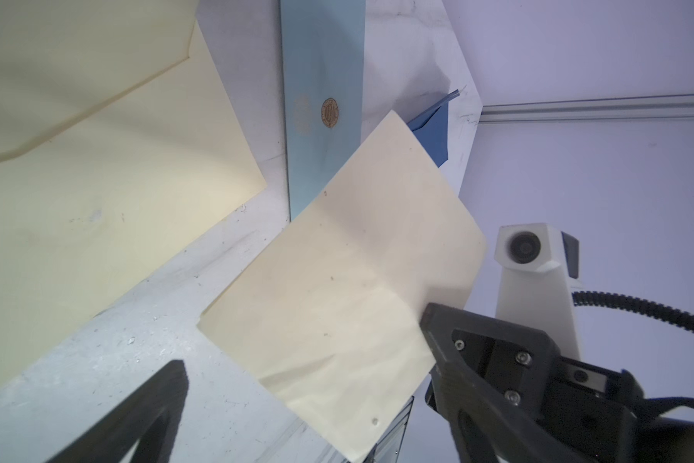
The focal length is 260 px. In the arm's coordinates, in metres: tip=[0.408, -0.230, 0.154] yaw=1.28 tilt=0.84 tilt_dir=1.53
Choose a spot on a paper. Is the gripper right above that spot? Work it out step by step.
Paper: pixel (314, 319)
Spot straight below the gripper: (281, 347)
Error right in the picture ≈ 0.016 m
Error up in the picture ≈ 0.007 m
Picture right, in the arm's axes = (cos(yaw), sin(yaw)) = (cos(1.28), sin(1.28)) = (0.287, 0.958)
Picture up, in the arm's axes = (-sin(yaw), cos(yaw)) = (-0.958, 0.287)
Move = error right · picture right + error up · picture up = 0.016 · (0.287, 0.958) + 0.007 · (-0.958, 0.287) = (-0.002, 0.017) m
Goal = tip + move = (0.408, -0.230) + (-0.002, 0.017) = (0.406, -0.213) m
Distance to move = √((-0.002)² + 0.017²) = 0.017 m
Lined up (within 0.02 m)? 0.017 < 0.02, so yes
